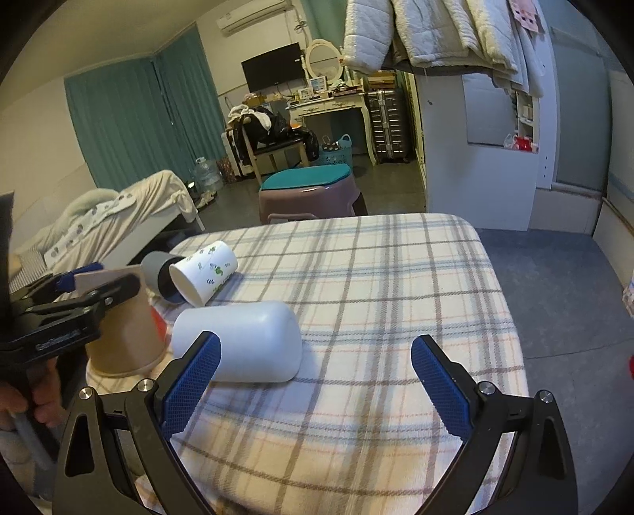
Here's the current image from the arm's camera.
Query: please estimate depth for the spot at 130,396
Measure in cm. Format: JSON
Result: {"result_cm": 5.5}
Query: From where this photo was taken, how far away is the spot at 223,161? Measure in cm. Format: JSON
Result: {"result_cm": 269.7}
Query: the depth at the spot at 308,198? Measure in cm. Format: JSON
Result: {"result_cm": 69.1}
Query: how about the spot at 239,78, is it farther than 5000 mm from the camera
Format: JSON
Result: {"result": false}
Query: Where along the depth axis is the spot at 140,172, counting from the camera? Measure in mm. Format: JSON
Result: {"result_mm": 2449}
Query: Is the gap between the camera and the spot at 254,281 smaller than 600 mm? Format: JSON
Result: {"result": true}
